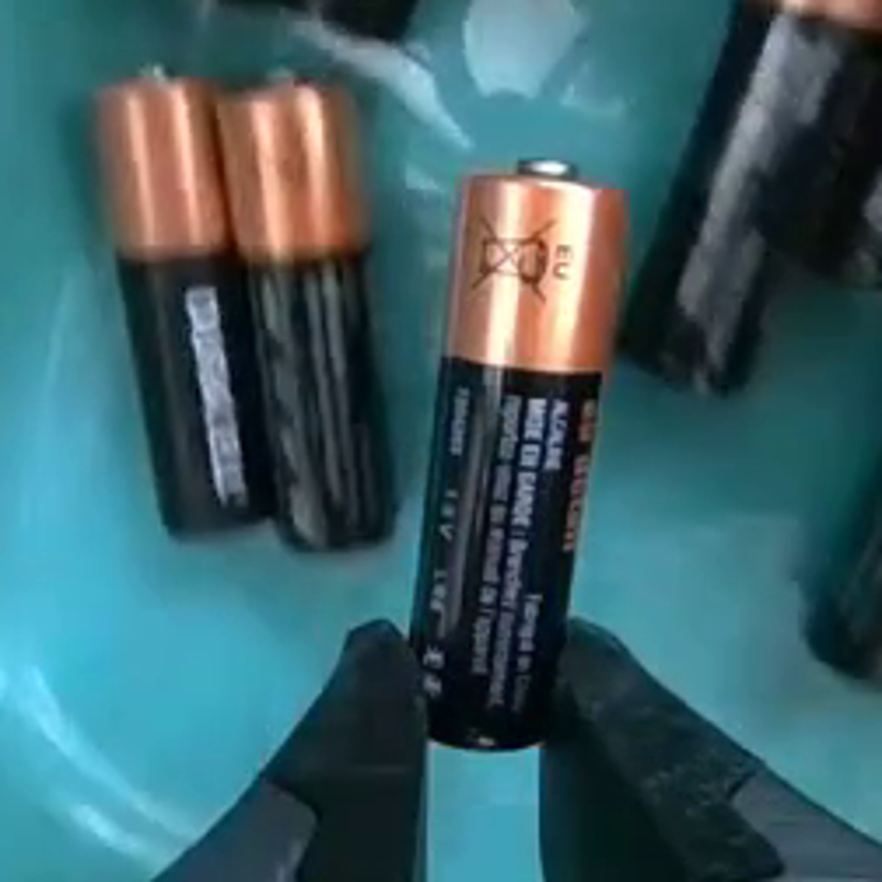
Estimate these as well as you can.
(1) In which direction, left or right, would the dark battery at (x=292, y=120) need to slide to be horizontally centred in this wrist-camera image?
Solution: right
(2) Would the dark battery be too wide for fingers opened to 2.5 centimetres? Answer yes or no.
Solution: no
